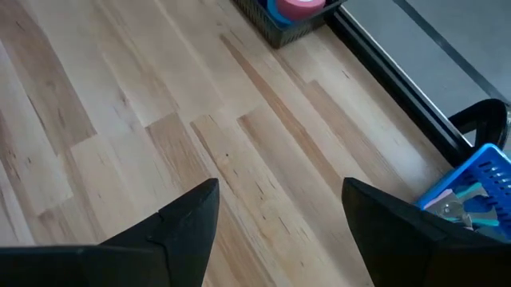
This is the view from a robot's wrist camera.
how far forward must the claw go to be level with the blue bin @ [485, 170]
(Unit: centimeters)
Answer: 14.1 cm forward.
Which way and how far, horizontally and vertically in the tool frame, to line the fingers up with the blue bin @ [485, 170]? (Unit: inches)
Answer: 8.7 in right; 2.5 in down.
